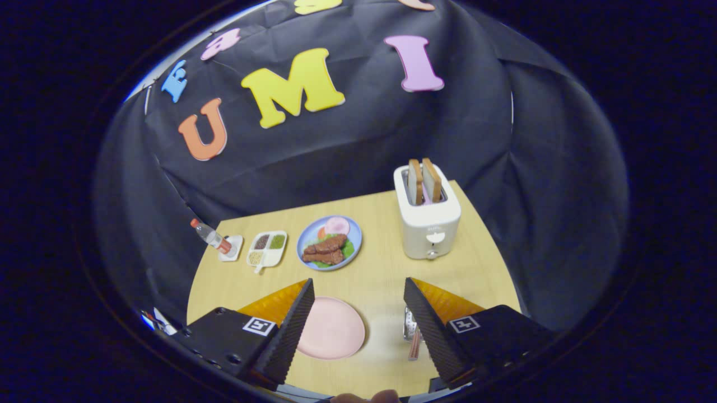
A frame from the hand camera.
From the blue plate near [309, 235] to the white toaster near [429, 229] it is 366 millimetres.
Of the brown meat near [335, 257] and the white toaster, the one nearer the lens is the white toaster.
